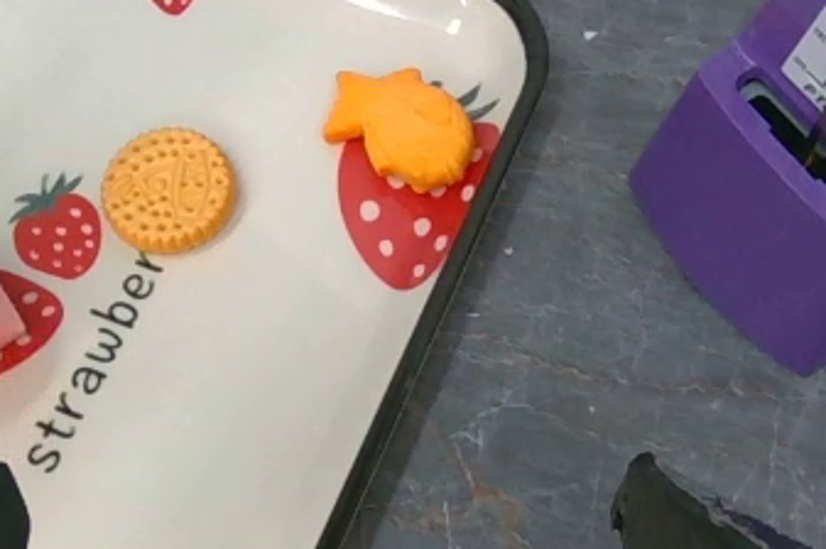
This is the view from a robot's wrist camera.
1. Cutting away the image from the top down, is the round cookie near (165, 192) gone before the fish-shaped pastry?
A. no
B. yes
A
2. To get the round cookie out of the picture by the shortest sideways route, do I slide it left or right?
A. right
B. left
B
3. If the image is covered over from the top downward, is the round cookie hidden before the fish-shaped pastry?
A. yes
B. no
B
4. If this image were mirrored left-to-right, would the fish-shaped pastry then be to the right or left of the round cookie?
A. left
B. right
A
